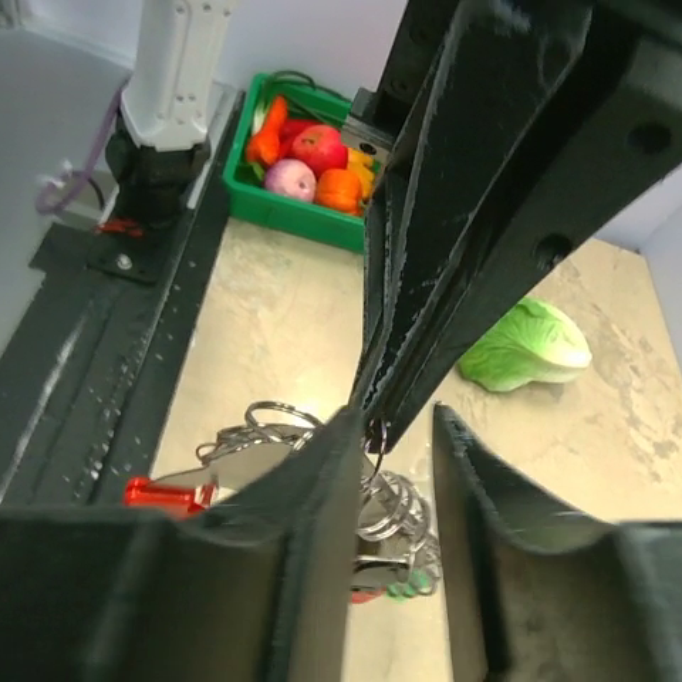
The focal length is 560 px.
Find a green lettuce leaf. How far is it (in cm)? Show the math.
Pixel: (533, 344)
Endpoints: (494, 391), (568, 318)
Size in pixels = sqrt((568 - 494)^2 + (391 - 318)^2) = 104 px
Actual size: about 12.8 cm
Distance from the camera = focal length * actual size / size in pixels = 560 * 12.8 / 104 = 68.9 cm
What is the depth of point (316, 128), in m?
0.727
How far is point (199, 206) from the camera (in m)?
0.680
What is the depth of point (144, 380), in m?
0.539
